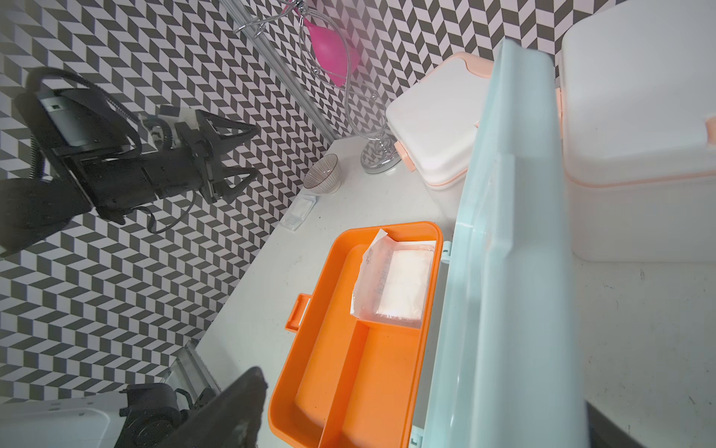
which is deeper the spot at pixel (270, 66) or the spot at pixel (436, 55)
the spot at pixel (270, 66)
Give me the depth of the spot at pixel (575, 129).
about 196 mm
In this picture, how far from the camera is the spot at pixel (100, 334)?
about 525 mm
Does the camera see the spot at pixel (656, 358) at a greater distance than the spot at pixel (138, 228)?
no
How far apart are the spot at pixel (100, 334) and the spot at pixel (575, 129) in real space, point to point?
about 852 mm
